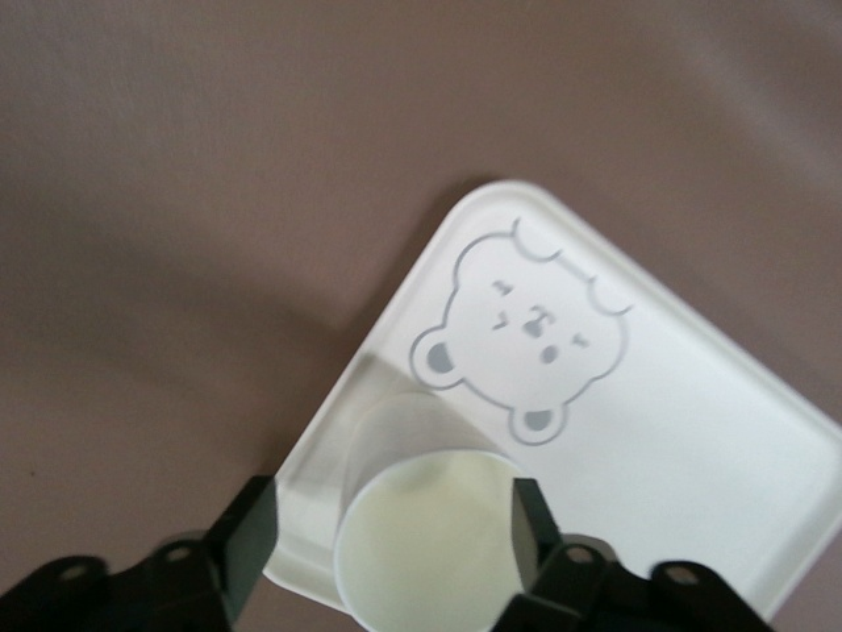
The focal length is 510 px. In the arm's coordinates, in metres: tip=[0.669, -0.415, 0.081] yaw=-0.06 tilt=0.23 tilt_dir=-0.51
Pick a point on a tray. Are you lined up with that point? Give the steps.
Tray: pixel (665, 447)
Spot straight below the gripper: (372, 439)
Error right in the image ≈ 0.162 m
Error up in the image ≈ -0.030 m
Image right, in the arm's axes = (cos(yaw), sin(yaw)) = (cos(-0.06), sin(-0.06)) = (0.998, -0.060)
Image up, in the arm's axes = (-sin(yaw), cos(yaw)) = (0.060, 0.998)
Move = error right · image right + error up · image up = 0.162 · (0.998, -0.060) + (-0.030) · (0.060, 0.998) = (0.160, -0.040) m
Goal = tip + move = (0.669, -0.415) + (0.160, -0.040) = (0.829, -0.455) m
Distance to move = √(0.160² + (-0.040)²) = 0.165 m
Lined up (within 0.02 m)? 0.165 ≥ 0.02, so no
